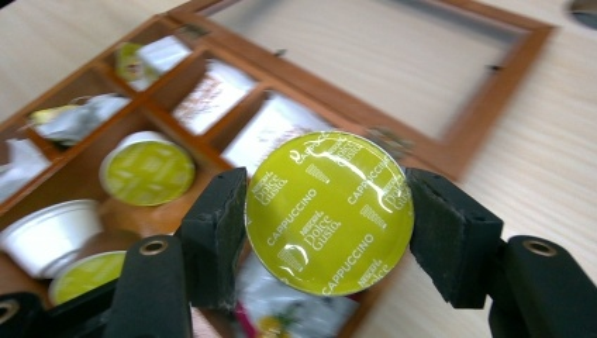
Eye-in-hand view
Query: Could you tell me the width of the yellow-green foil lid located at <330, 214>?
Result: About 1.8 in across.
